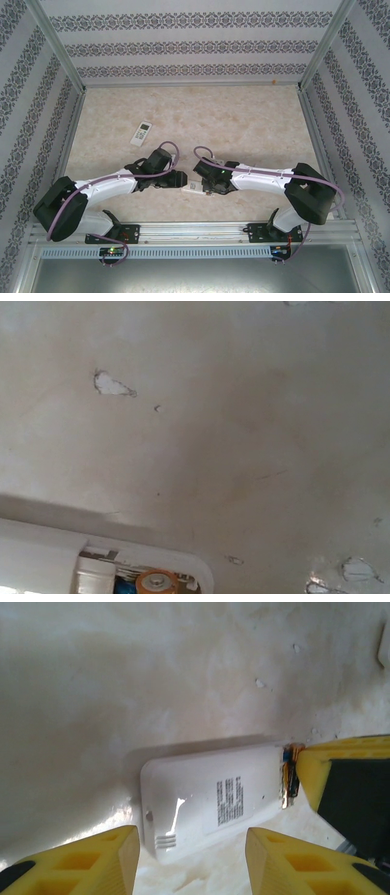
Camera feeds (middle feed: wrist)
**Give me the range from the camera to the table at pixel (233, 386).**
Approximately 9.9 centimeters.

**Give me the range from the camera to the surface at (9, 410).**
Approximately 10.3 centimeters.

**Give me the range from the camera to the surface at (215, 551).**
Approximately 10.4 centimeters.

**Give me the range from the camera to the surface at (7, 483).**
Approximately 10.6 centimeters.

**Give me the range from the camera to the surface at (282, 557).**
Approximately 10.3 centimeters.

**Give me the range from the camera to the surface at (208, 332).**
Approximately 9.8 centimeters.

